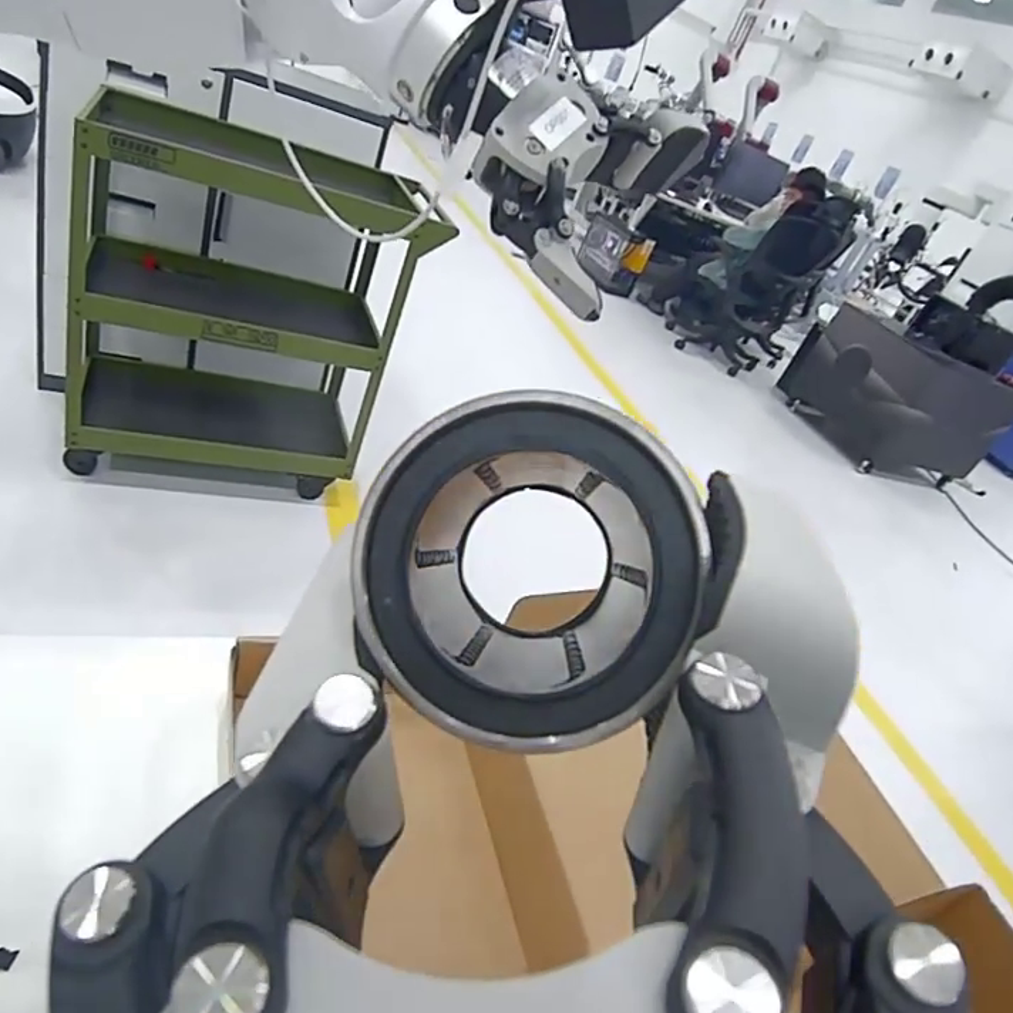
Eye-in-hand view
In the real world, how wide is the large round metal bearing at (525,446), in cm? 5.1cm.
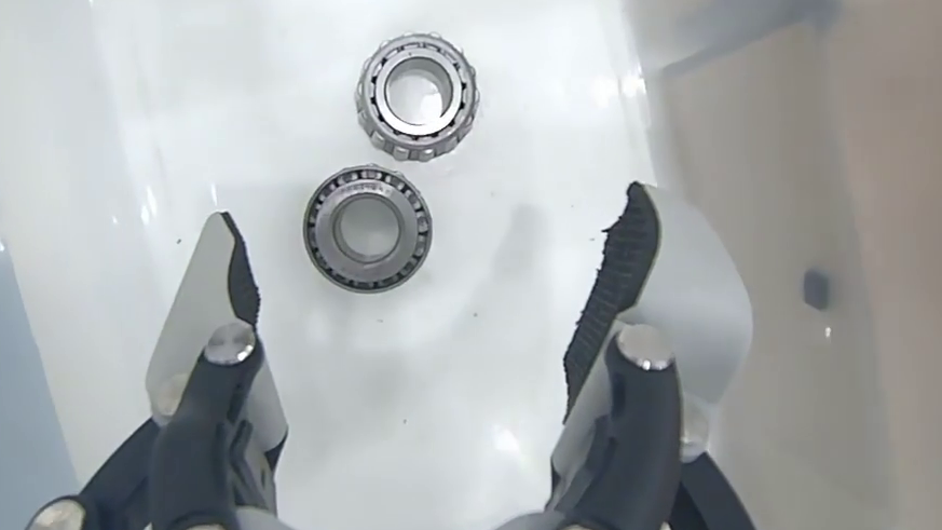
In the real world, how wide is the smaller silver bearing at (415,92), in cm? 3.6cm.
